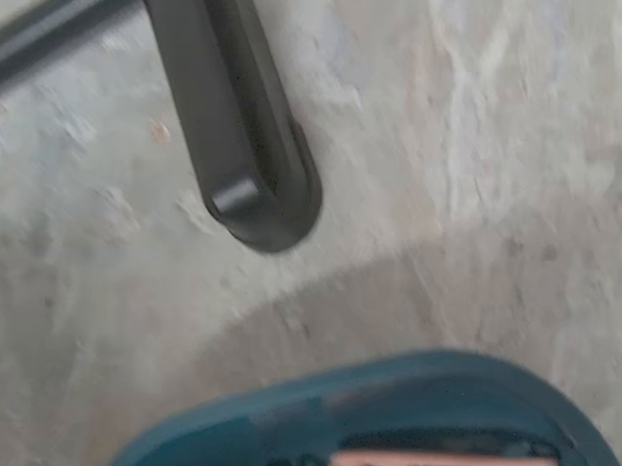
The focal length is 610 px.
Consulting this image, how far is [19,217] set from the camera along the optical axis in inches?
12.65

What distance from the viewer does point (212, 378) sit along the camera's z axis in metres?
0.257

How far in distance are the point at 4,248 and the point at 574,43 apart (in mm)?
267

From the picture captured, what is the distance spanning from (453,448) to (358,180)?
0.107 metres

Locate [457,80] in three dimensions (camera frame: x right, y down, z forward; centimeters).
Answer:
(6.0, -5.5, 24.8)

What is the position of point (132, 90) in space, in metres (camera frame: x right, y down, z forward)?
(-0.077, -0.057, 0.313)

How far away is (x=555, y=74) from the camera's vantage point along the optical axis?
0.761 feet

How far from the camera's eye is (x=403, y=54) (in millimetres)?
262

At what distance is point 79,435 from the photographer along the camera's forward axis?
0.276 metres

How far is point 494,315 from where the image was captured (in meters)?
0.215

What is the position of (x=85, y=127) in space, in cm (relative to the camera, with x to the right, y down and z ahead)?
(-9.9, -4.1, 31.9)

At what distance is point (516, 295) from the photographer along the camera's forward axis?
0.702ft

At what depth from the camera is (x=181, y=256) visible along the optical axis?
0.913 feet

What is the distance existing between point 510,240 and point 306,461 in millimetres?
107

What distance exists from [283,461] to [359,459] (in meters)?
0.031

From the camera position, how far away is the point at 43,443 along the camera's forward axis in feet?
0.926

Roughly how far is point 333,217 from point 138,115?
0.357ft

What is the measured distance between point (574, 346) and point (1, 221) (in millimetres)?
268
